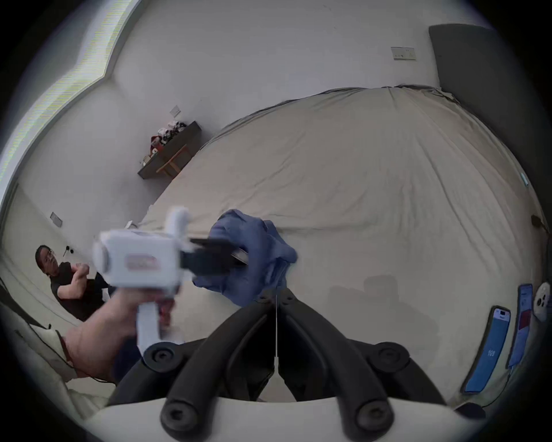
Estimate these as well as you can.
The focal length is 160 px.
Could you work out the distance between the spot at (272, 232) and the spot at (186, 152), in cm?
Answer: 172.0 centimeters
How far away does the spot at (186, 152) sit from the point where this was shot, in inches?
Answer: 60.0 inches
